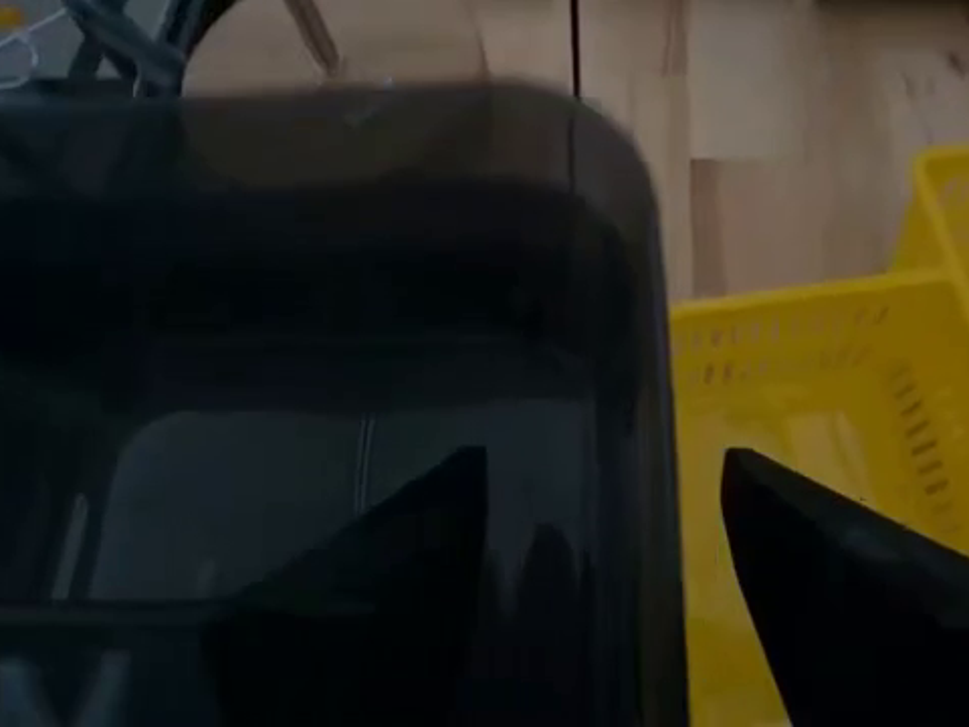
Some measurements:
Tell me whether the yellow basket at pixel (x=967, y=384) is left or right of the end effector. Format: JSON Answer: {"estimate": "right"}
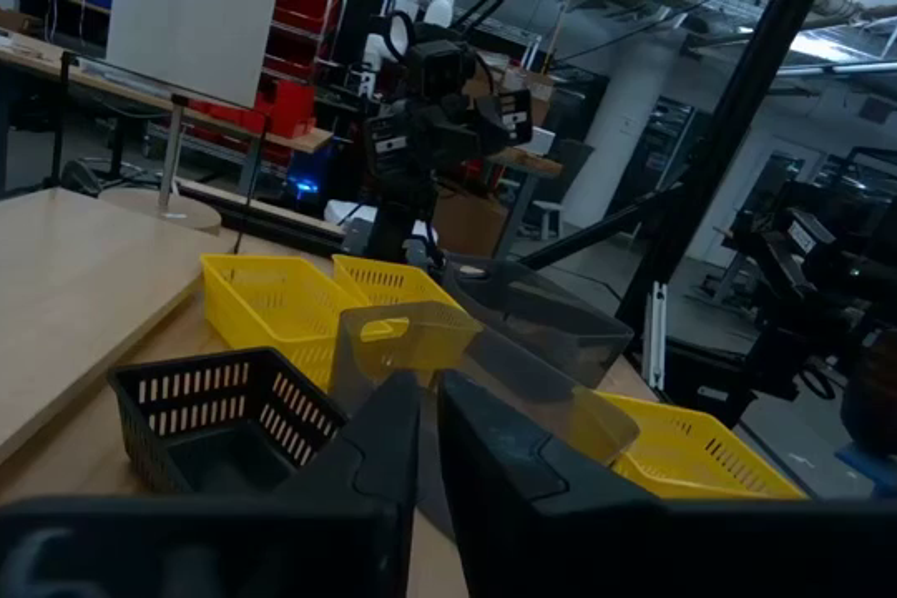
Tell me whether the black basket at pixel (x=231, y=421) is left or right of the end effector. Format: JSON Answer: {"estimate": "left"}
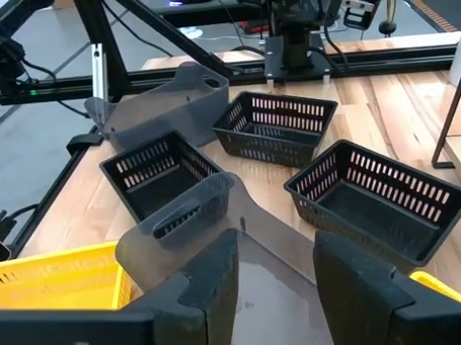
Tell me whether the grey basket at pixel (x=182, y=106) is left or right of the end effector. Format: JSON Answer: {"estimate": "left"}
